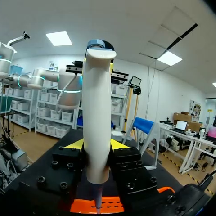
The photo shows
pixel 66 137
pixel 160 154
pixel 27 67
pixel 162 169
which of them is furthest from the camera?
pixel 27 67

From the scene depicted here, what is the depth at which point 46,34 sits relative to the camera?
1.432 m

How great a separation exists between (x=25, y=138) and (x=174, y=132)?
3.448 meters

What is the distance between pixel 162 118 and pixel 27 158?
3.809 metres

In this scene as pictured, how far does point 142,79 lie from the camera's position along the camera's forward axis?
2.850 m

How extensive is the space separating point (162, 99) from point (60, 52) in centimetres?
383.3

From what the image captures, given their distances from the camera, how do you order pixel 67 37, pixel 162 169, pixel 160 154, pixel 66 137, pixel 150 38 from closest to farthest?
pixel 162 169 < pixel 66 137 < pixel 150 38 < pixel 67 37 < pixel 160 154

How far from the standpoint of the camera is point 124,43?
6.325ft

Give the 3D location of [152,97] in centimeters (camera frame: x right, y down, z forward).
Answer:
(148.9, -32.2, 289.0)

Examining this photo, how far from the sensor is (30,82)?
0.558m

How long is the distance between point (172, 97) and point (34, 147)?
4.416m

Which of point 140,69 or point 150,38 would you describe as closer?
point 150,38

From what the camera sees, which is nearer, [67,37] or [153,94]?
[67,37]

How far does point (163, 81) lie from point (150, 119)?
1.470 metres

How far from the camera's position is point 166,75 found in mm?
2955

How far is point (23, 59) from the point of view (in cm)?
241.1

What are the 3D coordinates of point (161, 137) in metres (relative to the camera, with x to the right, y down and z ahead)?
(1.876, 1.020, 2.822)

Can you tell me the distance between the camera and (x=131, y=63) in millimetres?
2816

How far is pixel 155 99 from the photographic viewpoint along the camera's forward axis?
9.515 ft

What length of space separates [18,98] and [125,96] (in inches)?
144.67

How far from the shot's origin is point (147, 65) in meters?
2.841

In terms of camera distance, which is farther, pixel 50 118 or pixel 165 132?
pixel 165 132

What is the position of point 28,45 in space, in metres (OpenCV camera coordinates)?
(-2.471, -2.000, 1.689)
